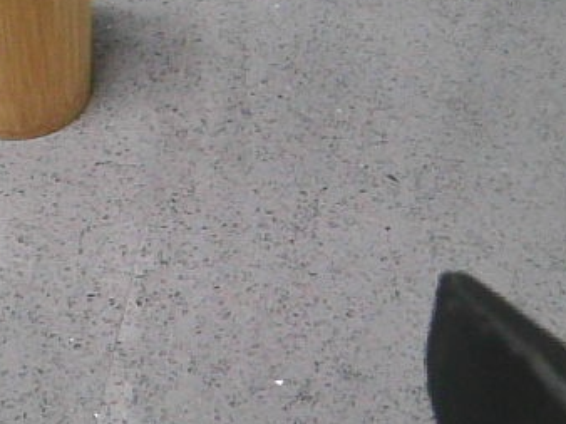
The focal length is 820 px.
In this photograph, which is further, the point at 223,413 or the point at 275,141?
the point at 275,141

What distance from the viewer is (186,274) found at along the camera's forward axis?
0.386 metres

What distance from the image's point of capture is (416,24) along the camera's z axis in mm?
523

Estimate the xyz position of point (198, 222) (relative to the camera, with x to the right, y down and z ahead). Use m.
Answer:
(-0.041, 0.005, 0.405)

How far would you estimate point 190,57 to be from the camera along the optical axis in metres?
0.474

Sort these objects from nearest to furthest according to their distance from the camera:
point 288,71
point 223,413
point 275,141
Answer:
point 223,413 → point 275,141 → point 288,71

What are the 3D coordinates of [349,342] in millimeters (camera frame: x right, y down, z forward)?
(28, 57, 380)

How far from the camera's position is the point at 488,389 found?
0.103 metres

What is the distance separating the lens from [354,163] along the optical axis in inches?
17.49

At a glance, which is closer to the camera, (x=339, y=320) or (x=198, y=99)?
(x=339, y=320)

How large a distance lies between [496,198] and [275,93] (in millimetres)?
129

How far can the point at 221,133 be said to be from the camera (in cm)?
44.3

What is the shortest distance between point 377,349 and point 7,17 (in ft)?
0.717

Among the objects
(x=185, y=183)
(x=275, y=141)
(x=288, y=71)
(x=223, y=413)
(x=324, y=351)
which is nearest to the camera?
(x=223, y=413)

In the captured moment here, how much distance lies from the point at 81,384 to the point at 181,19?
0.241 metres

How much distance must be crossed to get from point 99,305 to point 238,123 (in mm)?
134

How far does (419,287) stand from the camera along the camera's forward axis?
0.404 m

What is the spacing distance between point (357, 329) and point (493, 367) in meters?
0.285

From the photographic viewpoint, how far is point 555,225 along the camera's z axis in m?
0.439

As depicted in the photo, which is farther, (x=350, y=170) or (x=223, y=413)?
(x=350, y=170)

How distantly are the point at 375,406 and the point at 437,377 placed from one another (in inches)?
9.92

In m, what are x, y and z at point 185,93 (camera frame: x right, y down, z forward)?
(-0.054, -0.066, 0.457)

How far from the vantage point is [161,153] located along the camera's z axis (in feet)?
1.401
